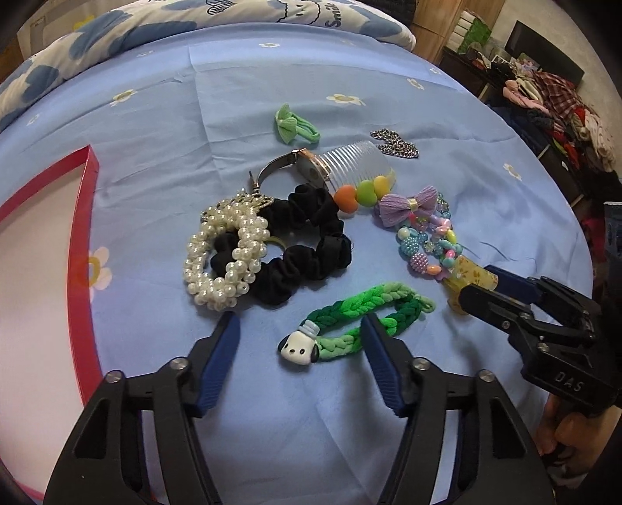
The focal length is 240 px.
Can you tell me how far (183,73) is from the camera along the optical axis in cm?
26.7

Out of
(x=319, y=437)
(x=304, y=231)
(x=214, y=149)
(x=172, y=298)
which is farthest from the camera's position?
(x=214, y=149)

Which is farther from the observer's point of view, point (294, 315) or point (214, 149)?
point (214, 149)

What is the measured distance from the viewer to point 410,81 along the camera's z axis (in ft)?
1.32

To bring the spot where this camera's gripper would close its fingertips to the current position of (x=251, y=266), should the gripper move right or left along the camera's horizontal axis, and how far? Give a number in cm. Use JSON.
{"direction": "left", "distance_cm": 2.3}

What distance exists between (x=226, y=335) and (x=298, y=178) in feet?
0.44

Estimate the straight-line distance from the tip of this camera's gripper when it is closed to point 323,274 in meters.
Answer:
0.03

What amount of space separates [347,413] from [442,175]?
24.8cm

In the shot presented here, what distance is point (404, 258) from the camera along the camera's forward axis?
0.16 metres

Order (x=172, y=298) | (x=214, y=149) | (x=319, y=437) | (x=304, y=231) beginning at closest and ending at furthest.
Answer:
(x=319, y=437) < (x=172, y=298) < (x=304, y=231) < (x=214, y=149)

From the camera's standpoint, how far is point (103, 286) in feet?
0.39

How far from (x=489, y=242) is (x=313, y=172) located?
0.593ft

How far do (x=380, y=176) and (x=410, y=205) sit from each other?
3.4 cm

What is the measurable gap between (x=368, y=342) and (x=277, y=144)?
18.1 cm

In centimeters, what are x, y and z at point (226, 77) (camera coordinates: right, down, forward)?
(-10.7, -25.9, 26.4)

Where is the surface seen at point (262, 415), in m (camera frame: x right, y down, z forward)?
(-0.018, 0.079, 0.099)

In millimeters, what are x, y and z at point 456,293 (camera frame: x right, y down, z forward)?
(111, 26, 143)

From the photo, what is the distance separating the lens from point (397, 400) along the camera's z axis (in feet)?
0.21

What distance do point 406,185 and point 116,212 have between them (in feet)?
0.83

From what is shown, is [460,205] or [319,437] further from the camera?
[460,205]

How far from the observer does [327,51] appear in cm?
40.9

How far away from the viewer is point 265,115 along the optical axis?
0.22 m

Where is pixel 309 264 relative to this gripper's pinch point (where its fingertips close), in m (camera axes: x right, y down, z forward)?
(0.005, -0.030, 0.001)

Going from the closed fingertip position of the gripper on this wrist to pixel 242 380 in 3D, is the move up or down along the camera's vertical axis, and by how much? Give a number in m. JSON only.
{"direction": "down", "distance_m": 0.028}

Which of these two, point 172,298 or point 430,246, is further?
point 430,246

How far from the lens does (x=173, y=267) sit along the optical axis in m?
0.13

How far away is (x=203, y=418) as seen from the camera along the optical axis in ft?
0.31
